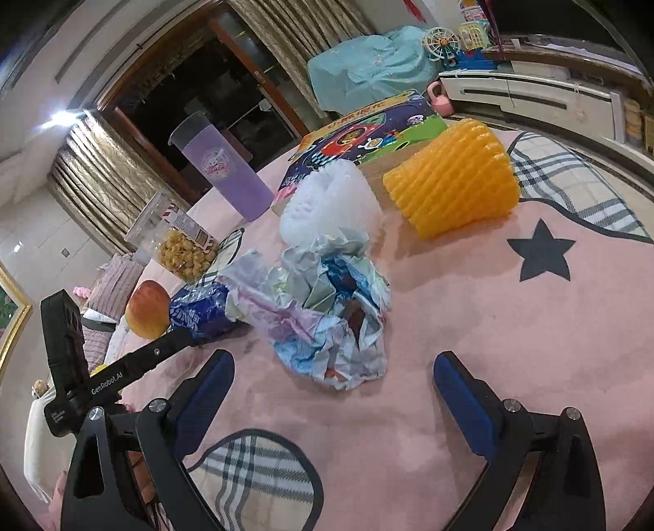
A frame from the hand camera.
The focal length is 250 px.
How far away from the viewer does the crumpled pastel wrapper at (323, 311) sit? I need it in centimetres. 12.2
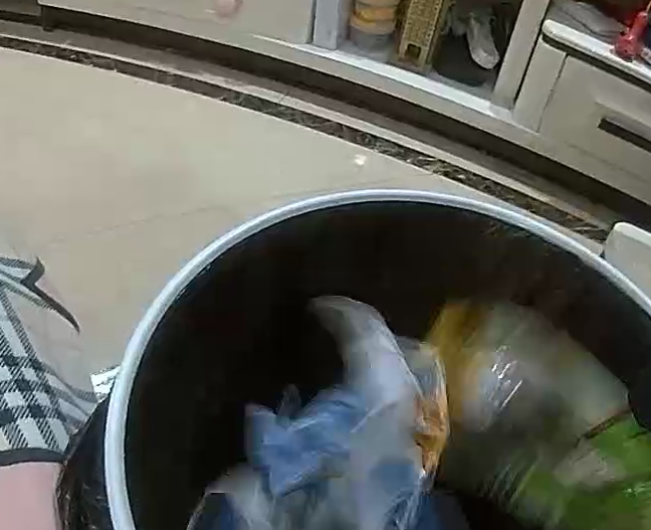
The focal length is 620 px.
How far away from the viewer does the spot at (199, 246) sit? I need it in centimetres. 92.8
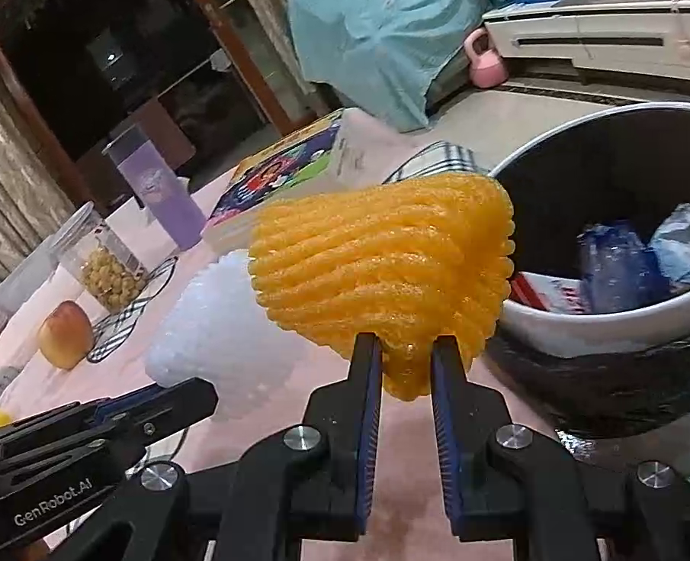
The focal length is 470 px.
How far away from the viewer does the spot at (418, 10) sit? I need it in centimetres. 171.2
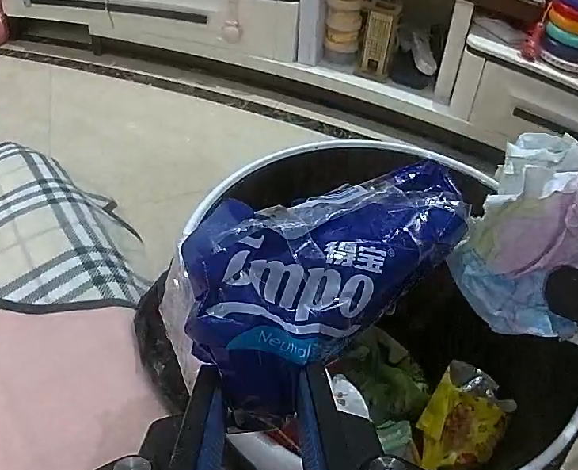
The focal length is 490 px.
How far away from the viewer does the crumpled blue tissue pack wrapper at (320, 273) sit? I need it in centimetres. 11.9
